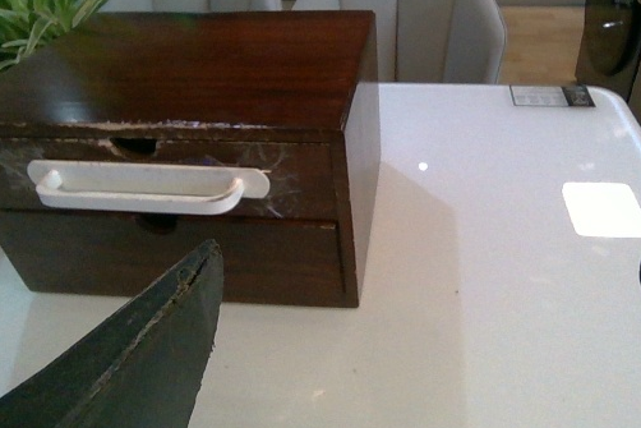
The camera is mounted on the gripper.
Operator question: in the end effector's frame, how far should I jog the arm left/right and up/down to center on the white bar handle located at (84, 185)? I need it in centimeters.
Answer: left 25.7 centimetres, down 16.7 centimetres
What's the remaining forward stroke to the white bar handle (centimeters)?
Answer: 26.4 centimetres
